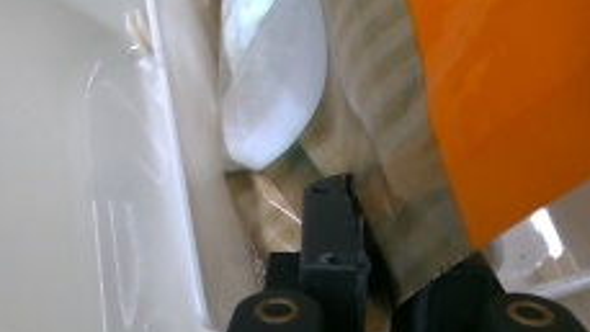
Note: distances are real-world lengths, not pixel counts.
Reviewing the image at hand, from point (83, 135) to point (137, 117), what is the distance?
19 mm

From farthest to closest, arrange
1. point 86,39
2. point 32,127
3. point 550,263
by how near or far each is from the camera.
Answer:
1. point 86,39
2. point 32,127
3. point 550,263

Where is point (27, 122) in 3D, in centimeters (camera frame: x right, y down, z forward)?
(-8.4, -1.4, 18.0)

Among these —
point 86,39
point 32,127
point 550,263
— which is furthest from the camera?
point 86,39

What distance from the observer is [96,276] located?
178 millimetres

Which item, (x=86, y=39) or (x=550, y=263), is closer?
(x=550, y=263)

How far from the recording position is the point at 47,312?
5.93 inches

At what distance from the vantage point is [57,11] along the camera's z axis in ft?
0.623

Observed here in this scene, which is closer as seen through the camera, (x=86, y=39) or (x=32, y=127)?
(x=32, y=127)

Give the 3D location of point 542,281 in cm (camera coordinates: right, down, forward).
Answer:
(7.0, 3.3, 15.5)

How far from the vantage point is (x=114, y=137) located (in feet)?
0.653

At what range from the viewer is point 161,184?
0.190 metres

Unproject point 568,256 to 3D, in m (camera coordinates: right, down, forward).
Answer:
(0.078, 0.026, 0.156)

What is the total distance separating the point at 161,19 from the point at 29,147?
58 millimetres

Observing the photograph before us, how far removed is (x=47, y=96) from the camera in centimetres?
19.1

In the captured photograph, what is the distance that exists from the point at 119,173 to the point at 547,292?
140 millimetres

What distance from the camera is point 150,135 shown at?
198 millimetres

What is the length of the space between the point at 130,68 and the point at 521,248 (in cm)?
14.9

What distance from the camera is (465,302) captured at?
0.241ft

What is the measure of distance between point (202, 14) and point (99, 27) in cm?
3.9

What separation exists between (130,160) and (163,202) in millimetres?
21

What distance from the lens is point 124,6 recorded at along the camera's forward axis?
19.9 cm

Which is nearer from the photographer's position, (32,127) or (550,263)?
(550,263)
